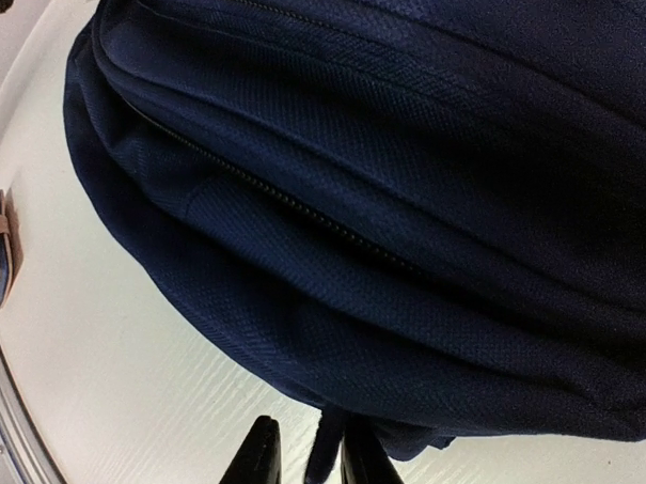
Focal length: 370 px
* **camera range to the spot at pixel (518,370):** 64 mm
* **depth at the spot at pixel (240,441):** 166 mm
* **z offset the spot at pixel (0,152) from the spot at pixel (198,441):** 151 mm
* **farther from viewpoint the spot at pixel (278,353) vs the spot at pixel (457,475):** the spot at pixel (457,475)
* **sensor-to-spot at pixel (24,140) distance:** 297 mm
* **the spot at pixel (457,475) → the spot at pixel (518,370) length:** 100 mm
